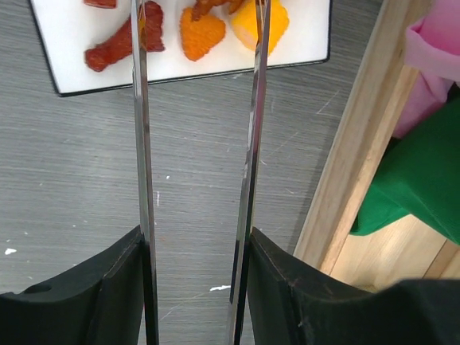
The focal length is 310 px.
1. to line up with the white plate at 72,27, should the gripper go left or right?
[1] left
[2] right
[1]
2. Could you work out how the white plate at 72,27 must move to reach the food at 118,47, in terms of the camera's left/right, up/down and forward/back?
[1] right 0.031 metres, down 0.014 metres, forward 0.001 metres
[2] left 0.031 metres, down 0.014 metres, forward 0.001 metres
[1]
